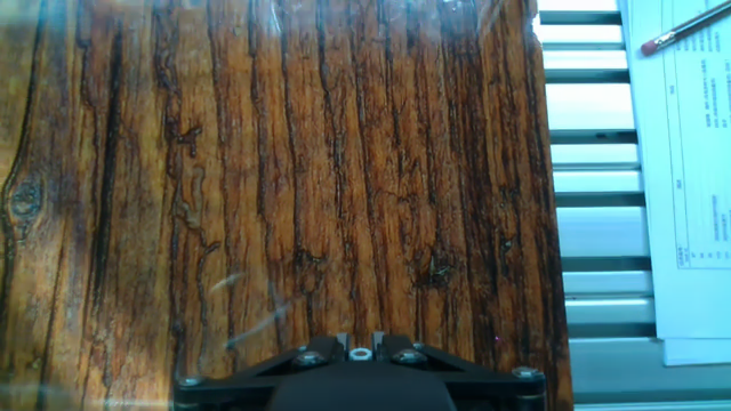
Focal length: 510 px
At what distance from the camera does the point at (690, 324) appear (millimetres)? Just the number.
310
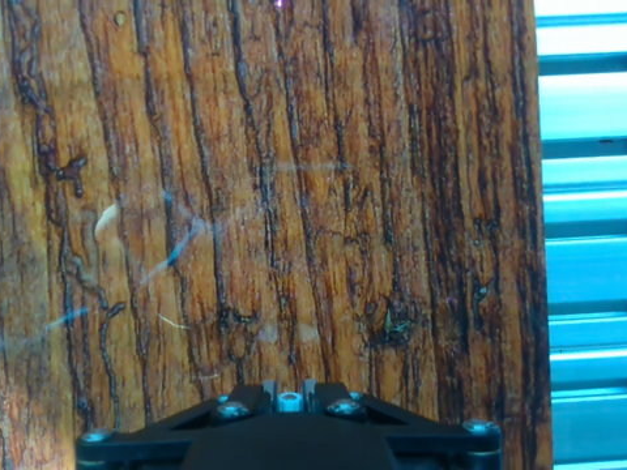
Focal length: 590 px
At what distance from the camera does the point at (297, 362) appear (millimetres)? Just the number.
289
